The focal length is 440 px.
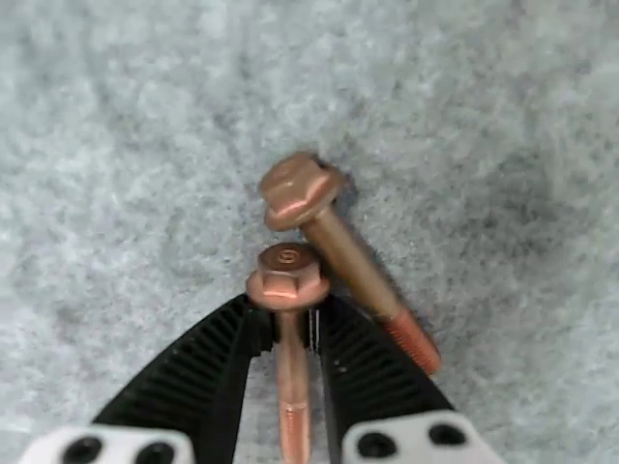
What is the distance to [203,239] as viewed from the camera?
0.118 meters

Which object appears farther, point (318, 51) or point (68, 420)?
point (68, 420)

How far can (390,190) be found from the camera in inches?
4.55

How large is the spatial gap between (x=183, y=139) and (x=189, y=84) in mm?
13

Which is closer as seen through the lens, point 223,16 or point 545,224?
point 223,16

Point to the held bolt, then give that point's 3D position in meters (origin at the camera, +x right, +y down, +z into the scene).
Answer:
[288,278], at (-0.002, 0.013, 0.107)

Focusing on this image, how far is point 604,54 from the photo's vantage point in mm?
106

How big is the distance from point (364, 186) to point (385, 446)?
6.3 cm

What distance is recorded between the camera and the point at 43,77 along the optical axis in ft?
0.335

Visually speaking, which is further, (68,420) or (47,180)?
(68,420)

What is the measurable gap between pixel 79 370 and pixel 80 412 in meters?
0.016

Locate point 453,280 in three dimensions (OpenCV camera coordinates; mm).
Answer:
(45, 15, 126)

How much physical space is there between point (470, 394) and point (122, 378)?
4.29 inches

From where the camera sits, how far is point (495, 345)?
13.5cm

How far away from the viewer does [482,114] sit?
0.360ft

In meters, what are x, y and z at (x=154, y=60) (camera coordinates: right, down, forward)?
(-0.033, -0.039, 0.102)

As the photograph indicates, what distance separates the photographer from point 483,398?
0.142 meters

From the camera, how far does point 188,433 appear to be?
79mm
